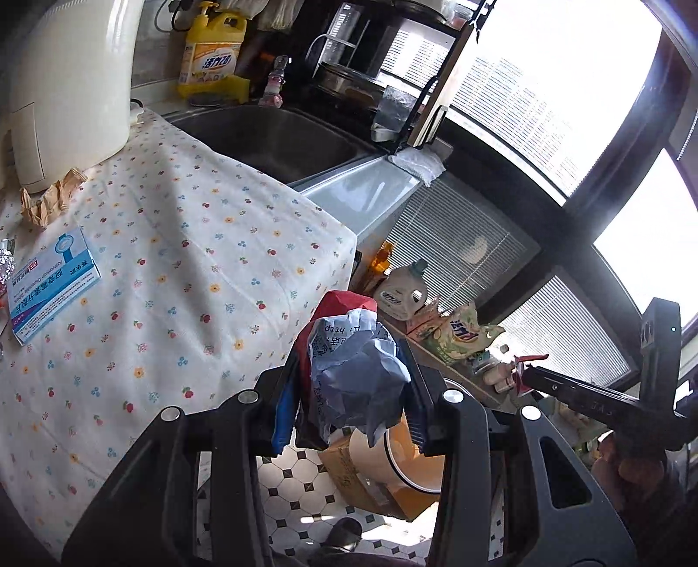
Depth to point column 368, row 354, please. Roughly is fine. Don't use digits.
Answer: Four inches.
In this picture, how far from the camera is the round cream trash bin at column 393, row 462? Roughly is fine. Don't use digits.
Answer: Fourteen inches.
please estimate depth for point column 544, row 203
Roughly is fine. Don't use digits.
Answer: Twenty-four inches.
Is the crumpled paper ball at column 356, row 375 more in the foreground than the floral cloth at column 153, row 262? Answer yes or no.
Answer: Yes.
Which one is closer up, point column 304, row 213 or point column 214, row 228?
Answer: Point column 214, row 228.
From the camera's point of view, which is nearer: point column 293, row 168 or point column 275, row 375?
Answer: Point column 275, row 375.
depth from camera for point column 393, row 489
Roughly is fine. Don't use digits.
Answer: Twenty-one inches.
